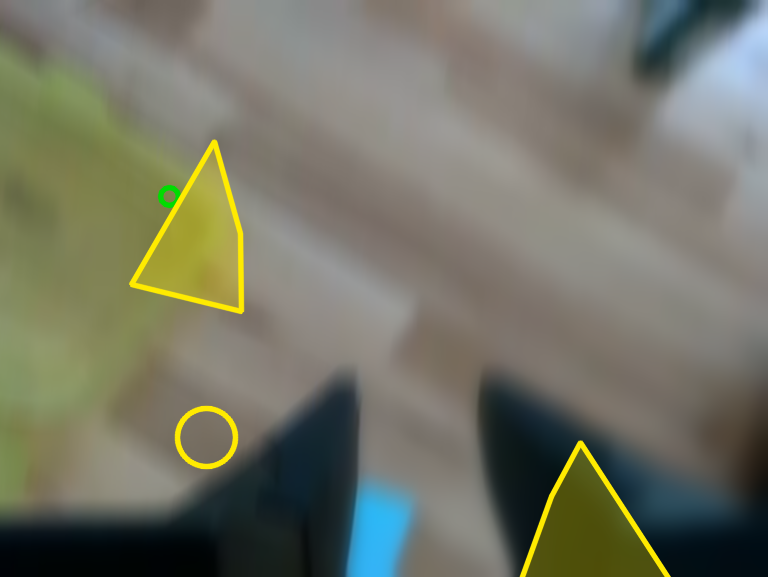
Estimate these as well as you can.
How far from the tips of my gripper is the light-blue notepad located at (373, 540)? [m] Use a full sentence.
The gap between the jaw tips and the light-blue notepad located at (373, 540) is about 0.174 meters.

